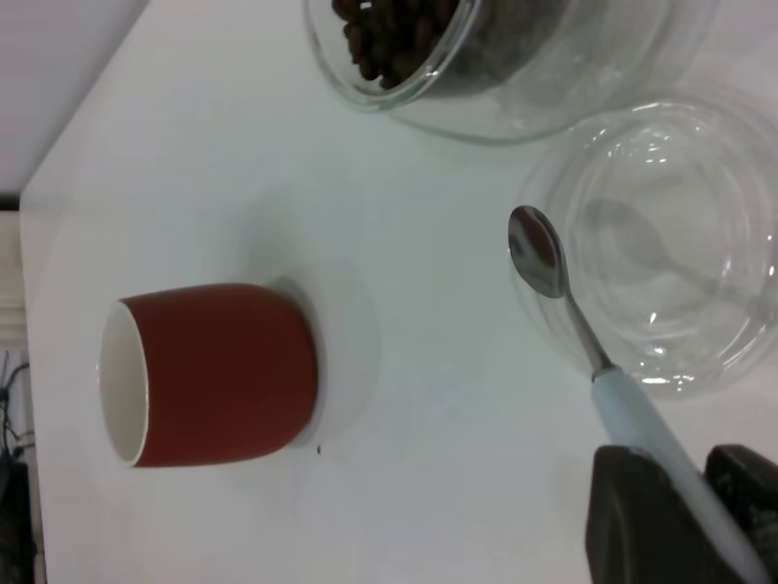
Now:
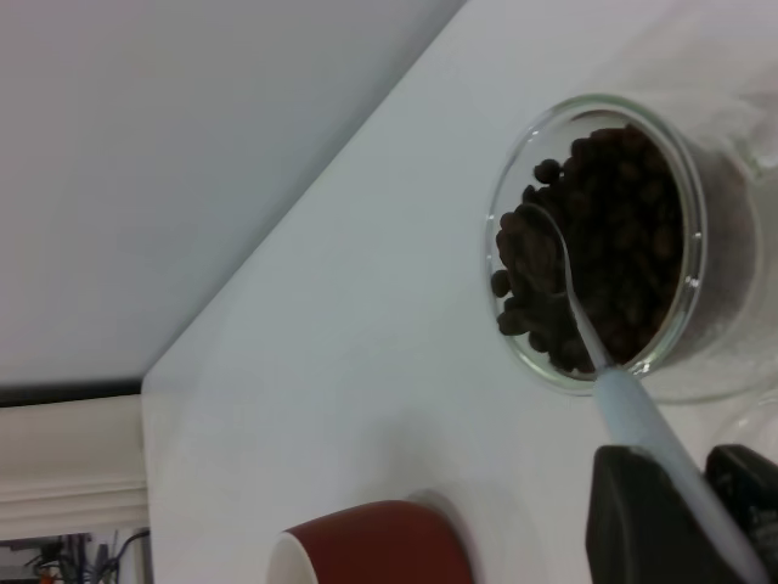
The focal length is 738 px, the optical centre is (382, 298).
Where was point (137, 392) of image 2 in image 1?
[16, 208]
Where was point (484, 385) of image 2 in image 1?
[337, 162]
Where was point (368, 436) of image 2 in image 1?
[229, 229]
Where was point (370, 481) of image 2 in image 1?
[229, 275]
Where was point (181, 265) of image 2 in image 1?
[43, 52]
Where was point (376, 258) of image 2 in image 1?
[241, 34]
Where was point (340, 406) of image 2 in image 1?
[204, 202]
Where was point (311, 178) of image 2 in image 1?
out of view
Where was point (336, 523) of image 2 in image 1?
[173, 297]
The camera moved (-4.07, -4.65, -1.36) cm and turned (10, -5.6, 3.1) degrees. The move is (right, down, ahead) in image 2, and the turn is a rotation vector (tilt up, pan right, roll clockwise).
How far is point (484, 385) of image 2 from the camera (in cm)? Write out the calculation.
Match in image 1: (337, 162)
Lens distortion: small
Corrected for the turn = (337, 162) rotated by (-10, 5.6, -3.1) degrees = (406, 293)
Shift in y = 293 - 385 = -92 px
Pixels from centre = 293 - 298 = -5 px
Depth = (focal length * move down - pixels from centre * move ahead) / shift = (738 * (-4.65) - (-5) * (-1.36)) / (-92) = (-3431.7 - 6.8) / (-92) = -3438.5 / (-92) = 37.4 cm
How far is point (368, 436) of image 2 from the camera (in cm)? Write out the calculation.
Match in image 1: (229, 229)
Lens distortion: small
Corrected for the turn = (229, 229) rotated by (-10, 5.6, -3.1) degrees = (303, 365)
Shift in y = 365 - 436 = -71 px
Pixels from centre = 365 - 298 = 67 px
Depth = (focal length * move down - pixels from centre * move ahead) / shift = (738 * (-4.65) - 67 * (-1.36)) / (-71) = (-3431.7 - (-91.12)) / (-71) = -3340.58 / (-71) = 47.1 cm
